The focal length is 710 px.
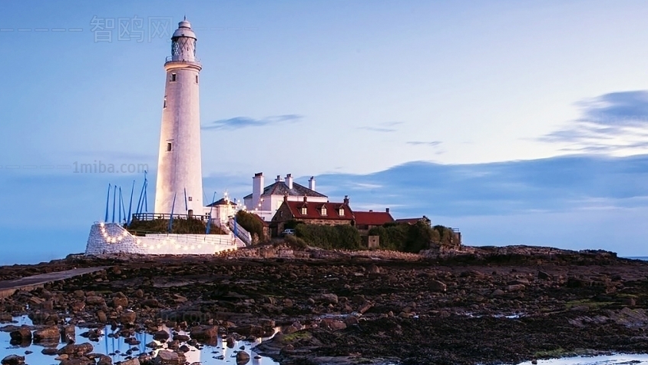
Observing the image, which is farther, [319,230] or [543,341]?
[319,230]

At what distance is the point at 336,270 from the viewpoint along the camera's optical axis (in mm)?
46289

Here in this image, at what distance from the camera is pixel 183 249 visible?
58641 millimetres

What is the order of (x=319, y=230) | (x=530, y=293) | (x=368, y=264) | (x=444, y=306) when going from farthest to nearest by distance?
(x=319, y=230) → (x=368, y=264) → (x=530, y=293) → (x=444, y=306)

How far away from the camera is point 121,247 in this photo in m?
57.3

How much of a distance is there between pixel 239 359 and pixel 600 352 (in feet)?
24.3

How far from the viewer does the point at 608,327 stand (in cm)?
1739

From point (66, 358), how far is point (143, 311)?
929 cm

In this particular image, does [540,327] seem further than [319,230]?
No

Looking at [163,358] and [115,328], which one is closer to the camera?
[163,358]

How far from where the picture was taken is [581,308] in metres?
20.7

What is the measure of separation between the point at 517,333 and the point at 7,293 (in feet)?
66.8

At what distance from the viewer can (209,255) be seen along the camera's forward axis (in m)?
58.2

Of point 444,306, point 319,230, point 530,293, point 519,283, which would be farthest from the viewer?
point 319,230

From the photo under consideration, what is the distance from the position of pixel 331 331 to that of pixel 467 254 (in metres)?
57.2

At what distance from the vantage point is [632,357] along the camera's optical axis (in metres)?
13.8

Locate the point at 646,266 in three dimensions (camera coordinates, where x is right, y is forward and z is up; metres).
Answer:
(24.44, 51.42, -6.38)

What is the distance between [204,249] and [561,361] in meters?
48.5

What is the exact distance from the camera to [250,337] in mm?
17109

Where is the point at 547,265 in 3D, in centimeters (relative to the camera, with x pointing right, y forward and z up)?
(1760, 5437, -656)

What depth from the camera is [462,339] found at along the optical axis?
1559 centimetres

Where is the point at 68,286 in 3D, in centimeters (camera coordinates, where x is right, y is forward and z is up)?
(-1091, 3269, -454)

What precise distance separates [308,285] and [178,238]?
2822 cm
